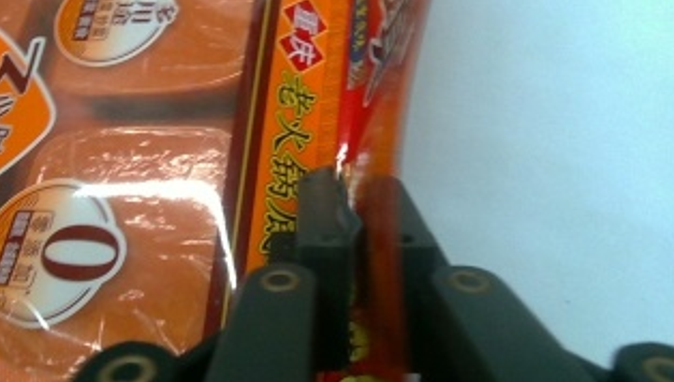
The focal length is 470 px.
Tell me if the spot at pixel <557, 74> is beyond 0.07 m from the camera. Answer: Yes
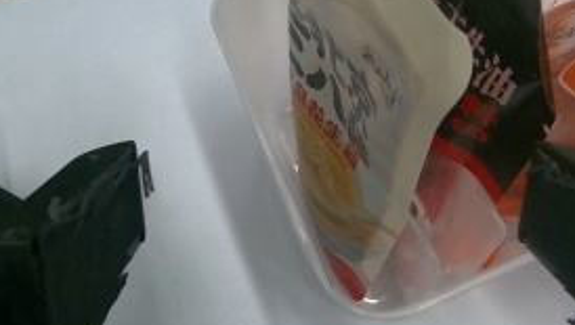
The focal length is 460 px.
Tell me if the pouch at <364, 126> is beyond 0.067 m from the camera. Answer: Yes
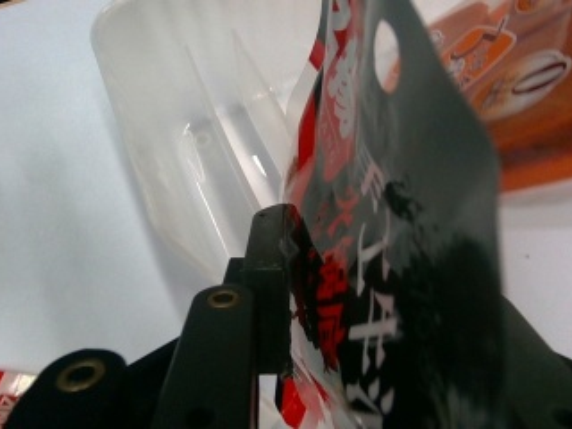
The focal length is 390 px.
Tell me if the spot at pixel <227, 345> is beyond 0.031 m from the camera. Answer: Yes
